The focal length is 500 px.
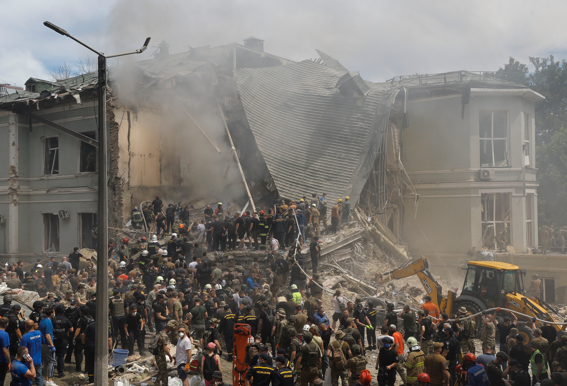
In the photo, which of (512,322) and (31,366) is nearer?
(31,366)

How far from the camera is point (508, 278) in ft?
43.4

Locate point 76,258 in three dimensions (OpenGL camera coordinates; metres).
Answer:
(-7.57, -2.39, -18.14)

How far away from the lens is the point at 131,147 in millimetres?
21693

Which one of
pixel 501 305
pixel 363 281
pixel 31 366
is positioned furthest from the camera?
pixel 363 281

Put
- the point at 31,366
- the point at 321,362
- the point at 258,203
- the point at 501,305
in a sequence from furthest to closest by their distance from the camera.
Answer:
the point at 258,203 → the point at 501,305 → the point at 321,362 → the point at 31,366

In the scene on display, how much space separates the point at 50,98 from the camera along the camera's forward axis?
2212cm

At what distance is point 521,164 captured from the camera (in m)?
23.0

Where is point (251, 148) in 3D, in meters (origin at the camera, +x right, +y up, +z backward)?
(-1.49, 2.03, -23.09)

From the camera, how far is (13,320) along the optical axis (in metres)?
9.34

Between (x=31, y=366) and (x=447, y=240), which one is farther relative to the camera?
(x=447, y=240)

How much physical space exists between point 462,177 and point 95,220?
1636cm

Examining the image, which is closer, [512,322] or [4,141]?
[512,322]

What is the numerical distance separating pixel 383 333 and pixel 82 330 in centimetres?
634

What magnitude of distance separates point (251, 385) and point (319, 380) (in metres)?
1.02

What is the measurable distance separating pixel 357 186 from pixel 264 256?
242 inches

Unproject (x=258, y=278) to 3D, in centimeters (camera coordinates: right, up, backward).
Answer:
(-80, -268, -1582)

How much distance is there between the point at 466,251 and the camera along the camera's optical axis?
22.5m

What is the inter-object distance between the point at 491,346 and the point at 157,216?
14.2 metres

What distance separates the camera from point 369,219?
830 inches

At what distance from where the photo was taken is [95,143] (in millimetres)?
8368

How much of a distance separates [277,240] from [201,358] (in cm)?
753

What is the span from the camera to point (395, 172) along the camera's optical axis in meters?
22.7
